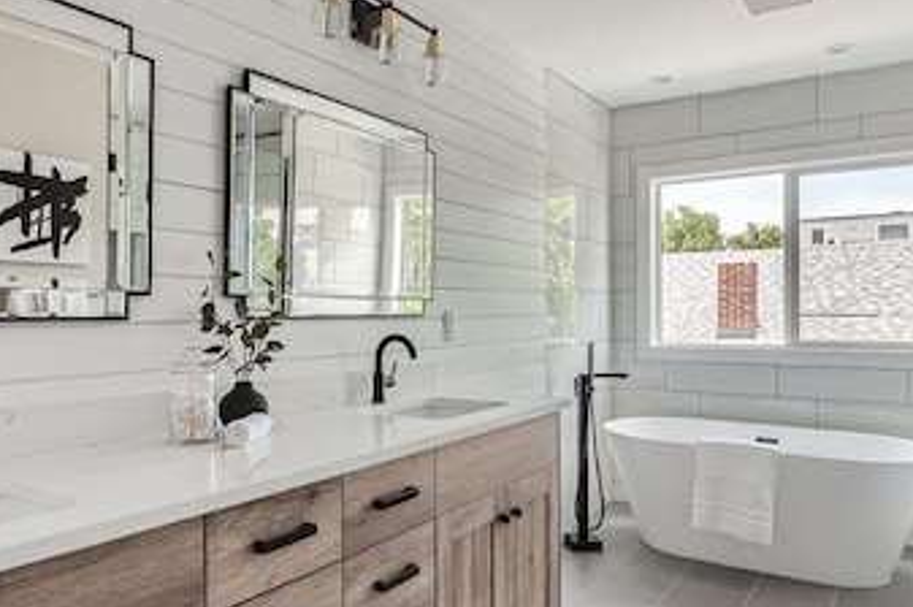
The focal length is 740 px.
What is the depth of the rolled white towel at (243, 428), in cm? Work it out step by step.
Edge pixels: (220, 439), (273, 421)
Physical size ≈ 13.6 cm
Size in pixels = √((273 − 220)² + (439 − 421)²) = 56 px
Distance = focal length × physical size ÷ size in pixels = 740 × 13.6 ÷ 56 = 179.7 cm
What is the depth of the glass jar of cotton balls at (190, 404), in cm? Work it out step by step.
Edge pixels: (193, 352), (193, 444)
Physical size ≈ 22.4 cm
Size in pixels = 444 − 352 = 92 px
Distance = focal length × physical size ÷ size in pixels = 740 × 22.4 ÷ 92 = 180.2 cm
